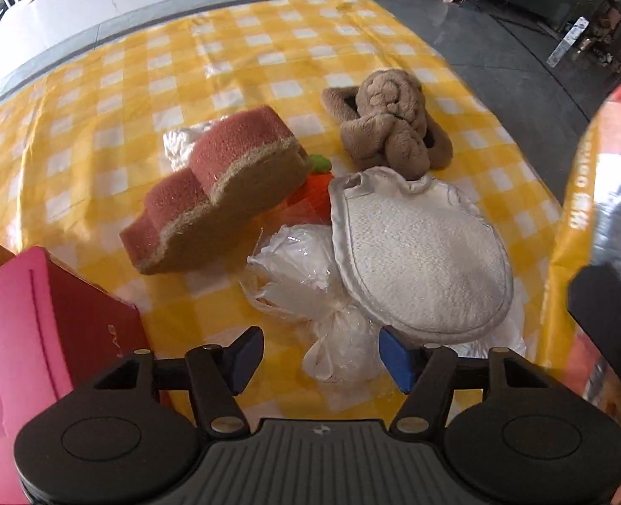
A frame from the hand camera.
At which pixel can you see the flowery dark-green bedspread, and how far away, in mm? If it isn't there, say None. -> None
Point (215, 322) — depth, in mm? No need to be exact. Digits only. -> 207
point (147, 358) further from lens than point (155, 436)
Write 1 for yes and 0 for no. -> 1
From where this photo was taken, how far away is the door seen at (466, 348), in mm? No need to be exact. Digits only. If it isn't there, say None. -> None
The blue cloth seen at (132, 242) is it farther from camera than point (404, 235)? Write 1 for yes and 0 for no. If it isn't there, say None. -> None
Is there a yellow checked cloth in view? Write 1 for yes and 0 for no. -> 1
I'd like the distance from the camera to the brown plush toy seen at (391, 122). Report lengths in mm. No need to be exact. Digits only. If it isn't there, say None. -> 225
